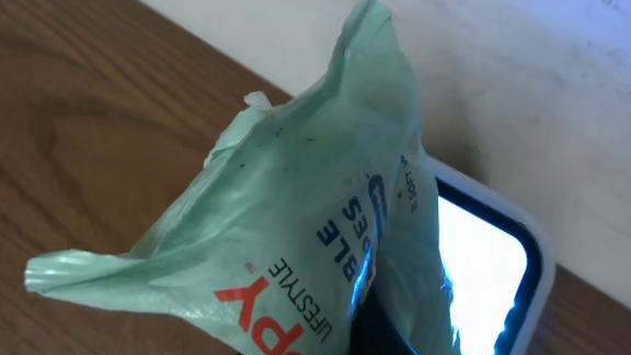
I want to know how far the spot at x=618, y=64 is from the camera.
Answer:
0.133 m
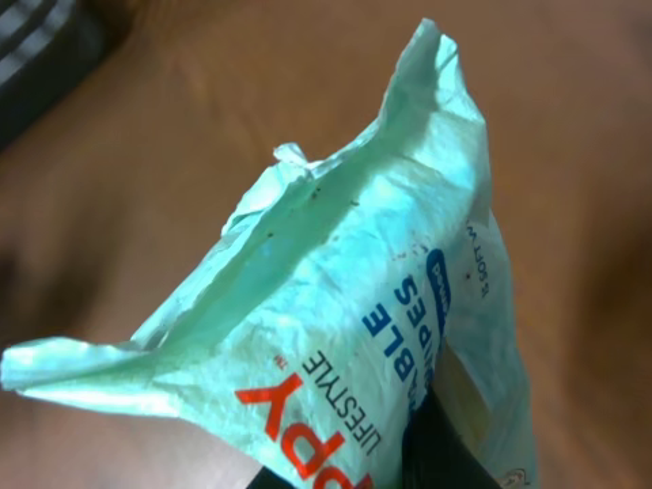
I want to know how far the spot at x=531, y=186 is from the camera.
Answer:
0.262 m
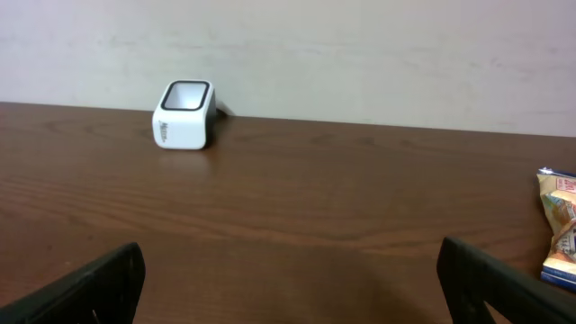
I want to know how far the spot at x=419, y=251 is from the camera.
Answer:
0.318 m
